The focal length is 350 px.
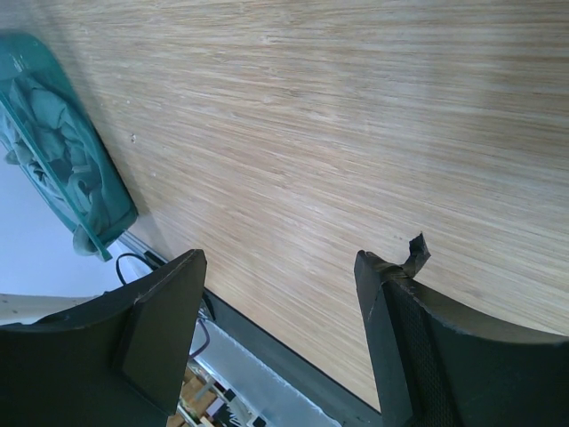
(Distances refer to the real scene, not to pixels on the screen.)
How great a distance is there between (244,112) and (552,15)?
0.174 metres

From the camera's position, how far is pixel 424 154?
16.7cm

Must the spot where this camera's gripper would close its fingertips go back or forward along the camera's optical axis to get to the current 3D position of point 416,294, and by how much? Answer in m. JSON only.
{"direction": "back", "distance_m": 0.056}

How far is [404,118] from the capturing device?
164 millimetres

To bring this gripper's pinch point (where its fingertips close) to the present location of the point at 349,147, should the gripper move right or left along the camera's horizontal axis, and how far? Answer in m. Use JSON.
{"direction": "right", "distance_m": 0.039}

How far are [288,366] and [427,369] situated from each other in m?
0.450

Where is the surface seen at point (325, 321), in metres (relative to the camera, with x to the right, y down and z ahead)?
(0.039, 0.106, 0.341)

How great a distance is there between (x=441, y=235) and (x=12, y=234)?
0.807 m

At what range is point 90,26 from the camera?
32.1 cm

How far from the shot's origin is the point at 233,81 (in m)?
0.231

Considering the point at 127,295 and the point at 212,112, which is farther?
the point at 212,112

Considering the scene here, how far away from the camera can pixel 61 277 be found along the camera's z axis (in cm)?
79.0

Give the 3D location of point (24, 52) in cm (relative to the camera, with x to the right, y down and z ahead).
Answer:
(-33.8, -20.8, 44.5)

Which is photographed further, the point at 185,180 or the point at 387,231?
the point at 185,180

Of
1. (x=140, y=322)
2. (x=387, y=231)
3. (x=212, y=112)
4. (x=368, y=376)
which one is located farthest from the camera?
(x=368, y=376)

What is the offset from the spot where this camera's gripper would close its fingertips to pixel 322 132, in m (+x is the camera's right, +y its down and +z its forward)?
(0.024, -0.065, 0.054)

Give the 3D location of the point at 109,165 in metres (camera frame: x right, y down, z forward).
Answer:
(-0.260, -0.070, 0.511)

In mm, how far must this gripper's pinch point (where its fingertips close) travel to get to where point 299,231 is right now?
132

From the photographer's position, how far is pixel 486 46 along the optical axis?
126 millimetres

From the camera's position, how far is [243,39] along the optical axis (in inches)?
8.00

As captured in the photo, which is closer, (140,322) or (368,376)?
(140,322)

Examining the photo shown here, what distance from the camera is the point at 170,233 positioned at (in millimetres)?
523

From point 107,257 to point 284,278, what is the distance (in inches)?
13.48

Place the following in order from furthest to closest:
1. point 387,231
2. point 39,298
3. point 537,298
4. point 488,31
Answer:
point 39,298, point 387,231, point 537,298, point 488,31

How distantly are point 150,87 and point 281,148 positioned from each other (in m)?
0.154

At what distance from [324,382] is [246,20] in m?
0.402

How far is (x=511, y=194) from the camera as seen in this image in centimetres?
15.0
